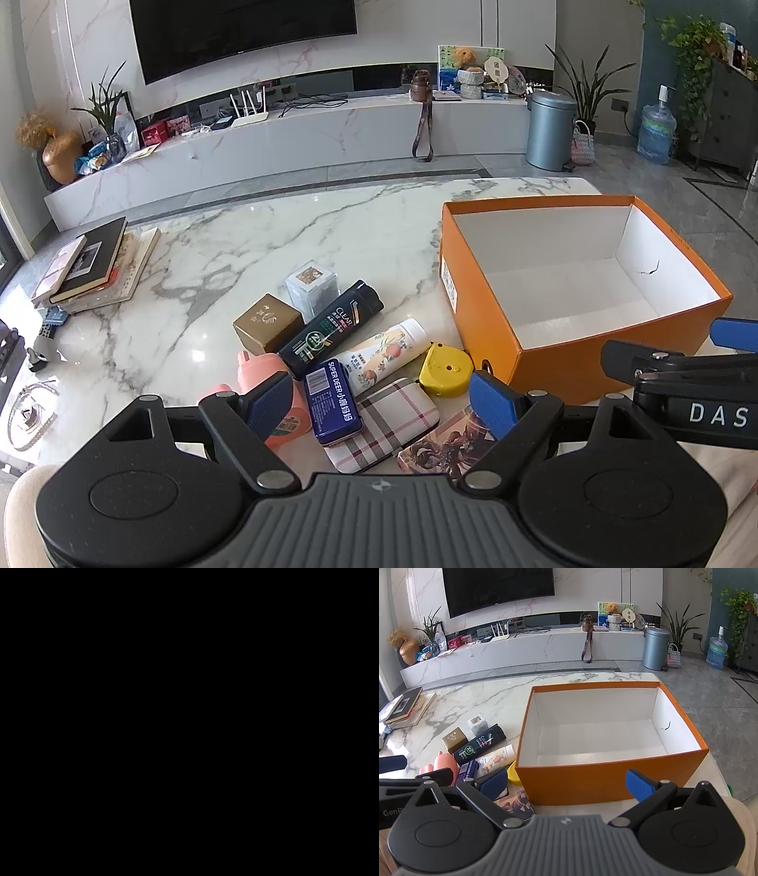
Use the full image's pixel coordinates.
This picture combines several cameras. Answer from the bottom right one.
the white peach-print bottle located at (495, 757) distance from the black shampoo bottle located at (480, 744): 6.1 cm.
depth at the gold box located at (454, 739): 36.5 cm.
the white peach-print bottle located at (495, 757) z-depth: 34.8 cm.
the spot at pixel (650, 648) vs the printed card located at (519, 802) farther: The spot at pixel (650, 648).
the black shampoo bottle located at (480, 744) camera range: 37.3 cm.
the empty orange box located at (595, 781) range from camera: 24.2 cm.
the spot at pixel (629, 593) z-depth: 147.8 cm.
